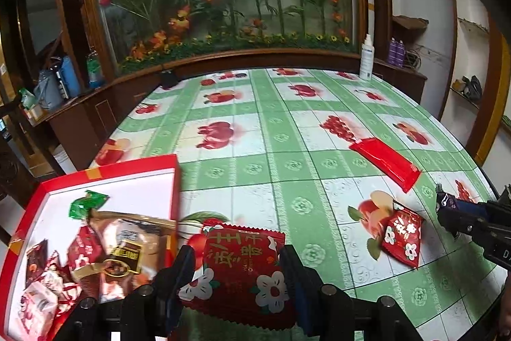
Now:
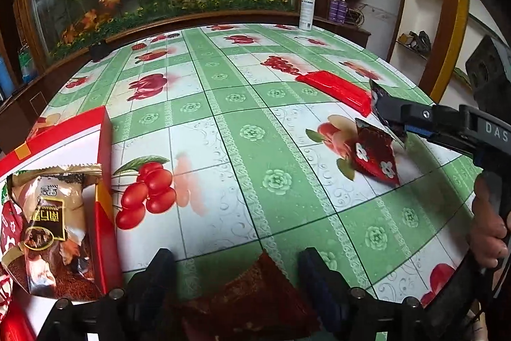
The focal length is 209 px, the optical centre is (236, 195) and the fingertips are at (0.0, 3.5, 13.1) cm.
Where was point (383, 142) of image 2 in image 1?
[413, 224]
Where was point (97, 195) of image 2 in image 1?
[169, 244]
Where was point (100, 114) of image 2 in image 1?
[172, 162]
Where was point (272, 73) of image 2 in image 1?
[329, 139]
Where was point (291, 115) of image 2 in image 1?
[338, 190]
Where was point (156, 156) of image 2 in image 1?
[218, 214]
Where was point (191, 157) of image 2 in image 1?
[248, 221]
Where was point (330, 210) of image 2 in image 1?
[350, 284]
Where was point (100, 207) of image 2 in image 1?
[170, 253]
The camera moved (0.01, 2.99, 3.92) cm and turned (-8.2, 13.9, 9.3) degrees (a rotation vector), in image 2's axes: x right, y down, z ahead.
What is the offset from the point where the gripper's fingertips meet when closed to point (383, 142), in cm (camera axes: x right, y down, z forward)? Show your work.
In image 1: (413, 224)
Lens distortion: too large to triangulate
Depth by eye ~ 16.0 cm
Right of the camera ~ 14.2 cm
Down from the camera ~ -5.2 cm
Offset = (right, down, depth) - fingertips = (14.2, -5.2, 16.0) - (0.0, 3.5, 13.1) = (14.2, -8.7, 2.9) cm
Would the fingertips close on that exact spot? no
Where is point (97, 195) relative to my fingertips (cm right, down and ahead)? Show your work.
In image 1: (169, 244)
Lens distortion: too large to triangulate
Depth by eye ~ 11.3 cm
Right of the camera ~ -9.0 cm
Down from the camera ~ 0.0 cm
Offset = (right, down, depth) - fingertips = (-9.0, 0.0, 11.3) - (0.0, 3.5, 13.1) = (-9.0, -3.5, -1.8) cm
Would the fingertips close on that exact spot? no
